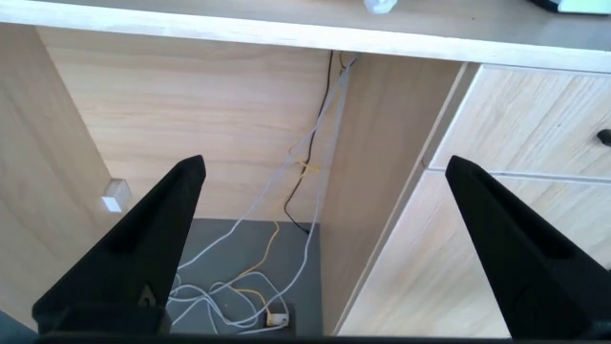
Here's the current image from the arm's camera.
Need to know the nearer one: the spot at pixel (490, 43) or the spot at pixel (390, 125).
spot at pixel (490, 43)
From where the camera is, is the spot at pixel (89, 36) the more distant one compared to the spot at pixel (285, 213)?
Nope.
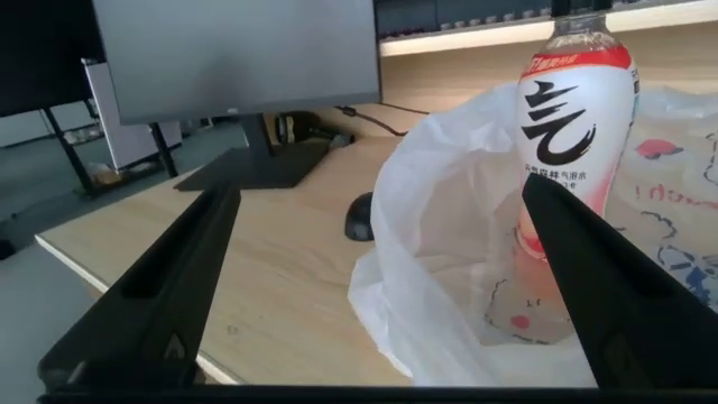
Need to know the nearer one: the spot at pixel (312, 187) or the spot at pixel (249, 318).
spot at pixel (249, 318)
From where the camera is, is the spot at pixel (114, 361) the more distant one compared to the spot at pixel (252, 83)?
Nope.
